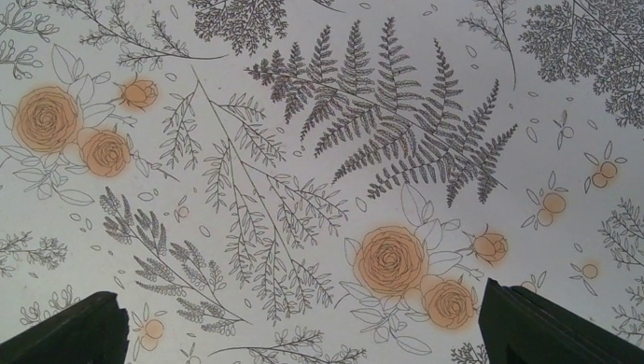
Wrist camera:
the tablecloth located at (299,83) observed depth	9 in.
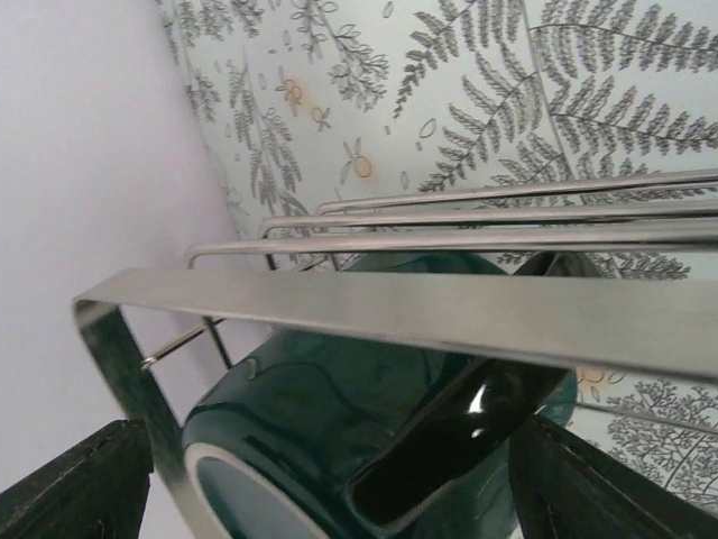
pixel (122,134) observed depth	8 in.
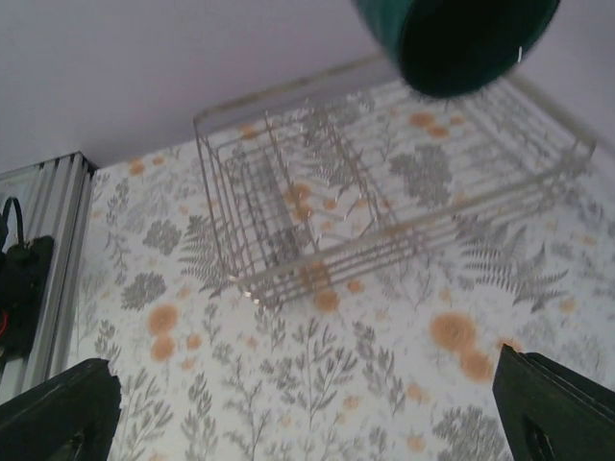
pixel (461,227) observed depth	20 in.
